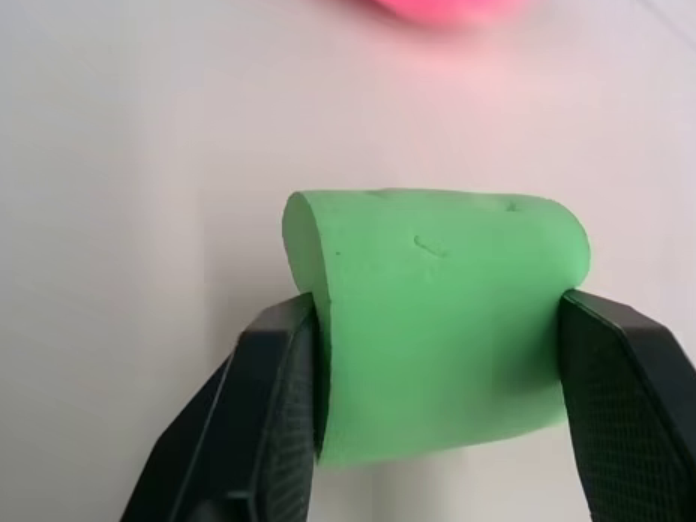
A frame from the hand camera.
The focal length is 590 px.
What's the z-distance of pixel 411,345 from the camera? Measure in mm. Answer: Close to 86 millimetres.
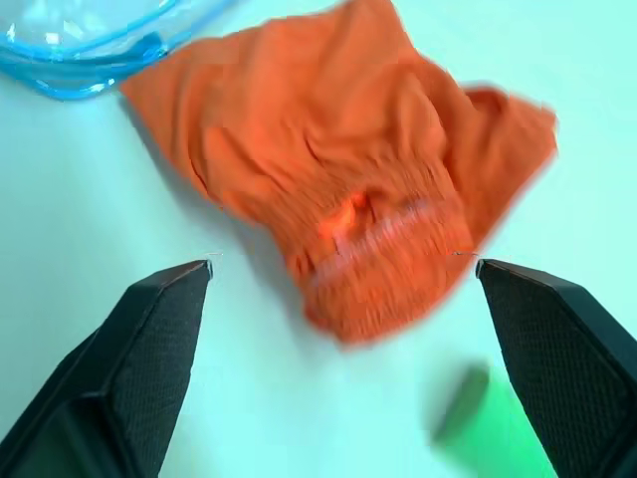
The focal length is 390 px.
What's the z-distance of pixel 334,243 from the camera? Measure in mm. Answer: Close to 159 millimetres.
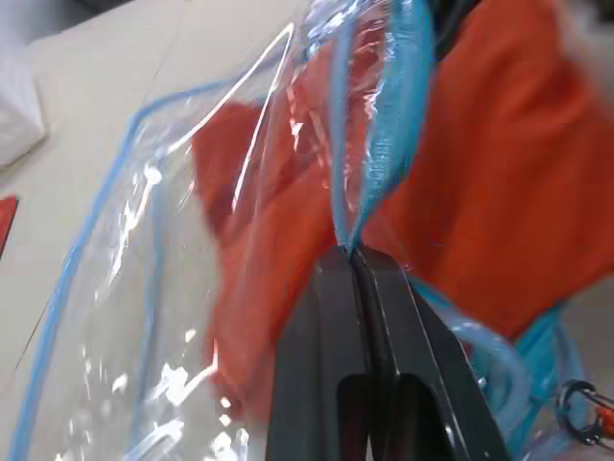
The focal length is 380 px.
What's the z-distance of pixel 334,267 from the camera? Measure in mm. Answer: Close to 78 millimetres.
